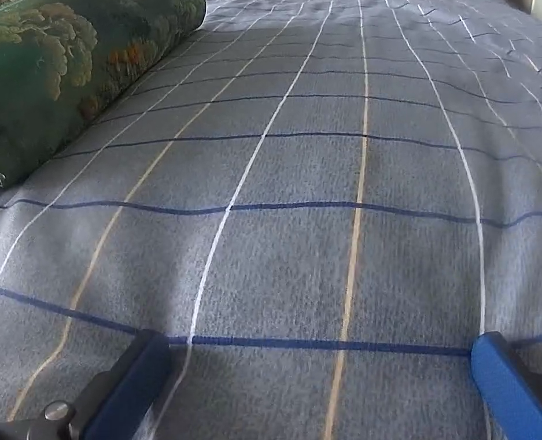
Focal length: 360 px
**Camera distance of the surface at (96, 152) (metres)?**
0.187 m

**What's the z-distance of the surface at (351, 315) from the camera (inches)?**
3.8 in

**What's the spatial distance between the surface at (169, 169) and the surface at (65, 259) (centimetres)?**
6.1 cm

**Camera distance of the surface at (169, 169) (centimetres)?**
15.5 cm

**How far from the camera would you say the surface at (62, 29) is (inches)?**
7.9 in

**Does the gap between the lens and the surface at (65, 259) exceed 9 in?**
no

